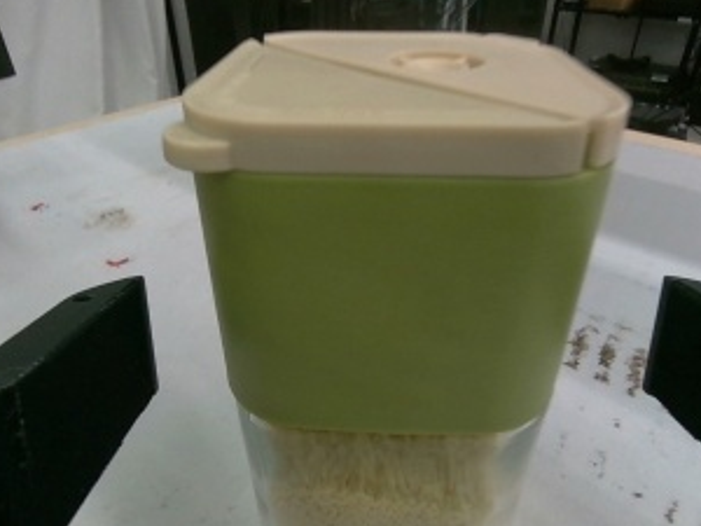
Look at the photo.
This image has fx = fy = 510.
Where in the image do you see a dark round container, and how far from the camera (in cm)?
can't see any dark round container
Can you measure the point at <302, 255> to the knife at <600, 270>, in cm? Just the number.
not visible
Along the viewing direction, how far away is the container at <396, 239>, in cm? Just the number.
6.6
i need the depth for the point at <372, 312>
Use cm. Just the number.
7.3
